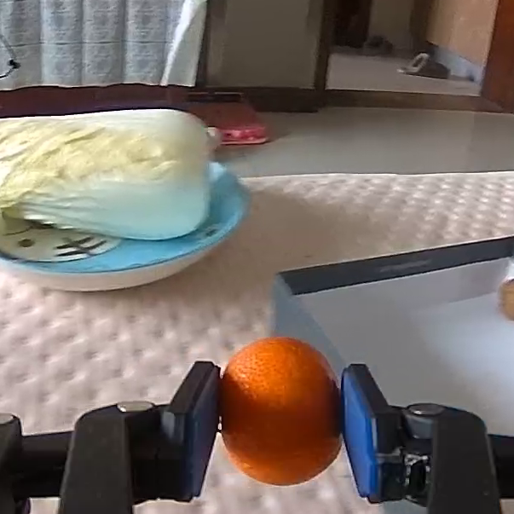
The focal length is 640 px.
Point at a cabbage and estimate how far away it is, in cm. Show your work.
Location: (124, 174)
Endpoints: (68, 115), (68, 227)
Apparent size = 227 - 115 = 112 px
Real size ≈ 7.3 cm
Distance = focal length × real size / apparent size = 640 × 7.3 / 112 = 41.7 cm
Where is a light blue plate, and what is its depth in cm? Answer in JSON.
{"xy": [38, 247], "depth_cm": 40.8}
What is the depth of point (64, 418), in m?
0.281
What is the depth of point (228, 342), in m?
0.351
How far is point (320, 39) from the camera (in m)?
2.228
